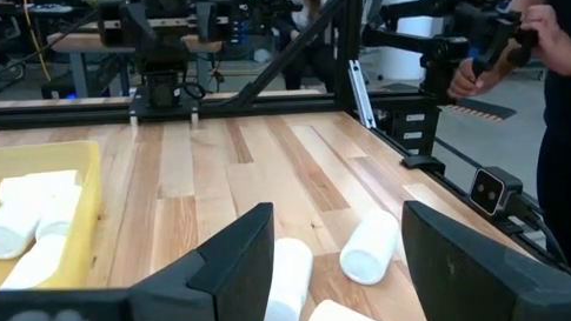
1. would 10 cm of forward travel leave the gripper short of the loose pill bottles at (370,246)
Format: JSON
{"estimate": true}
